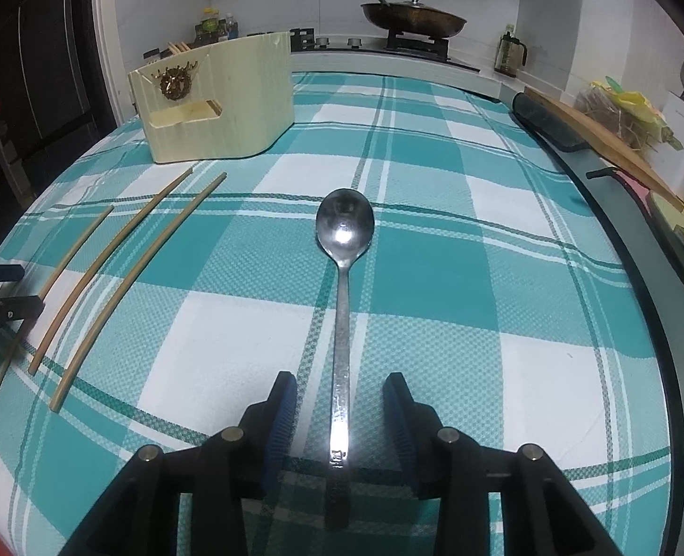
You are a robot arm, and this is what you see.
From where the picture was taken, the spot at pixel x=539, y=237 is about 19.2 centimeters away.
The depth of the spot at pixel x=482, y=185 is 23.5 centimeters.
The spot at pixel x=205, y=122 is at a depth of 22.9 centimeters.
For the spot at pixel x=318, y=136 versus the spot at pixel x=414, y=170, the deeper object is the spot at pixel x=318, y=136.
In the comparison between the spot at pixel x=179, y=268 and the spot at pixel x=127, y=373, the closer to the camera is the spot at pixel x=127, y=373.
